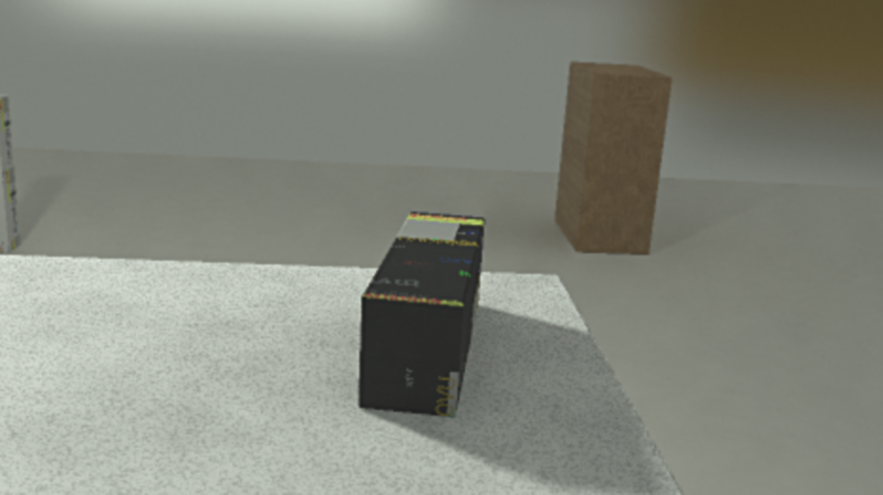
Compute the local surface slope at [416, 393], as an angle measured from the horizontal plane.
90°
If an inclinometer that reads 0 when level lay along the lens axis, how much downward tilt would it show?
17°
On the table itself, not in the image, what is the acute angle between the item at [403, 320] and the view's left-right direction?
84°
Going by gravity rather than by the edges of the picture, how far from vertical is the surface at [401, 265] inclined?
90°
